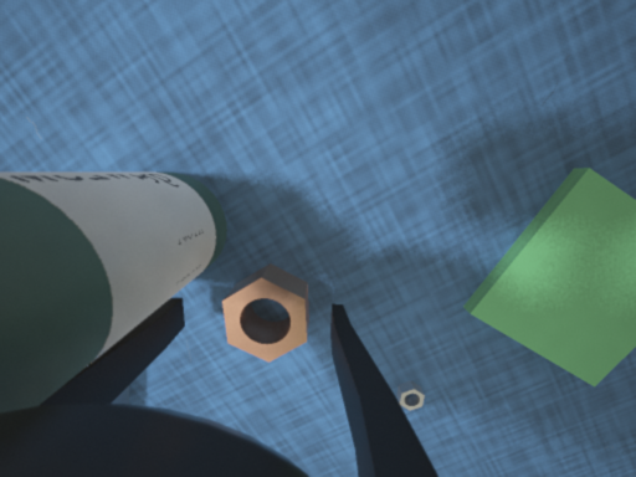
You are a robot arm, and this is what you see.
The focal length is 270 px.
(1) What's the camera depth reading for the nut seen at [260, 329]?
Solution: 14.2 cm
(2) Is the bottle seen at [91, 266] or is point [508, 5] the farther one from the camera?
Solution: Point [508, 5]
(3) Is the tile seen at [570, 280] farther from the camera than point [308, 468]? Write 1 for yes and 0 for no.
Solution: 0
(4) In this picture, how far from the camera is point [87, 163]?
Solution: 13.3 cm
